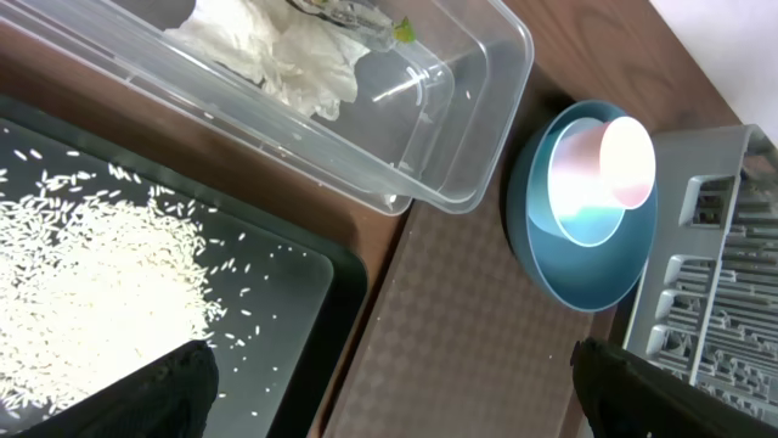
> If the photo were read like a map with north at the top, which of the pink cup or the white tissue would be further north?
the white tissue
> For a loop over y counting down from height-1 in top-left-origin pixel coordinates, which is reached first, the white tissue or the pink cup?
the pink cup
> I want a half-size crop that excludes the part of the small pale-blue bowl at 587,275. Which half do I discard, left or right?
right
> In the camera view, does sliding the white tissue away from the pink cup mean moving it left or right?
left
> If this image were projected onto a see-through screen, is the pink cup on the left or right for viewers behind the screen?
left
> Would the part of the small pale-blue bowl at 587,275 survive a crop that discards the left half of the image?
yes
